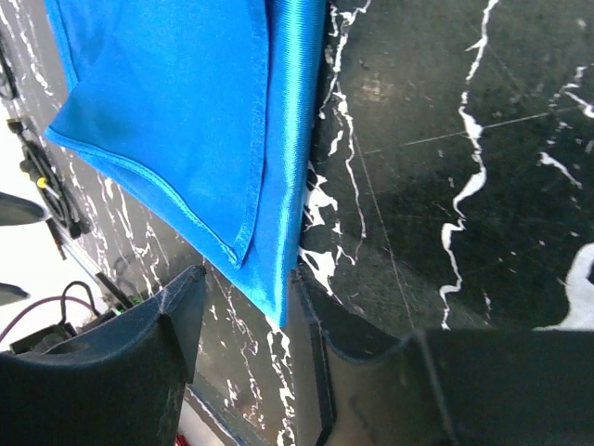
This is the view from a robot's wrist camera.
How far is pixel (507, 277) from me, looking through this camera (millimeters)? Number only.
126
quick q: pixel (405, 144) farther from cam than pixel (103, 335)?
Yes.
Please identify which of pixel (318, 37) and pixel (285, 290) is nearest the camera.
pixel (318, 37)
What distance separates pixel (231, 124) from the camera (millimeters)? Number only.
182
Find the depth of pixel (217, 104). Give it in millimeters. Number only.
182
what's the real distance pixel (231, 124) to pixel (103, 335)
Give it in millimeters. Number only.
123
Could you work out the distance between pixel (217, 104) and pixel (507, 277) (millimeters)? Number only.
134
